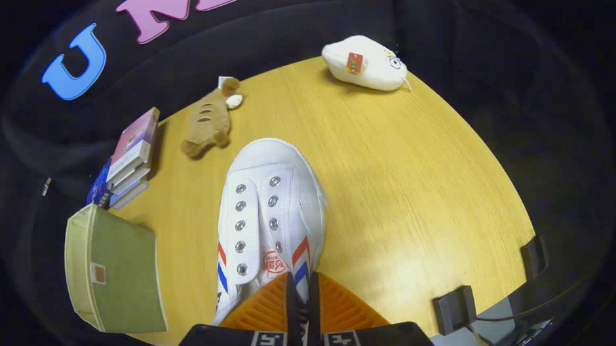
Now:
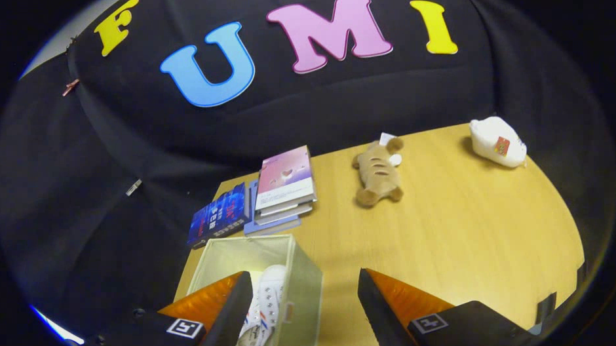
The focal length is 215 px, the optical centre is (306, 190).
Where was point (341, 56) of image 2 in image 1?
[183, 16]
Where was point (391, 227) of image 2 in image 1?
[213, 177]
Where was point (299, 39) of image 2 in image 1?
[141, 16]
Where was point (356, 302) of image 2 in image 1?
[179, 263]
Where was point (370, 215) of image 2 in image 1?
[199, 167]
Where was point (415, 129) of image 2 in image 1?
[273, 66]
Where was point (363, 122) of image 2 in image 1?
[214, 69]
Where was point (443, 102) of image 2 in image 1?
[313, 33]
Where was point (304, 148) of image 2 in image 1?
[151, 110]
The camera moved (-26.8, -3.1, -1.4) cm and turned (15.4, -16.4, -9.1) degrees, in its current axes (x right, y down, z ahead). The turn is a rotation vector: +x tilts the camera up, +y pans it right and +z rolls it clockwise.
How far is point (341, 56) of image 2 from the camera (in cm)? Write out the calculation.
Same point in image 1: (183, 16)
Lens distortion: too large to triangulate
Depth by eye ≈ 57.0 cm
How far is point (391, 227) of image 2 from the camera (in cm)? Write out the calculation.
Same point in image 1: (213, 177)
Lens distortion: too large to triangulate
Depth by eye ≈ 46.0 cm
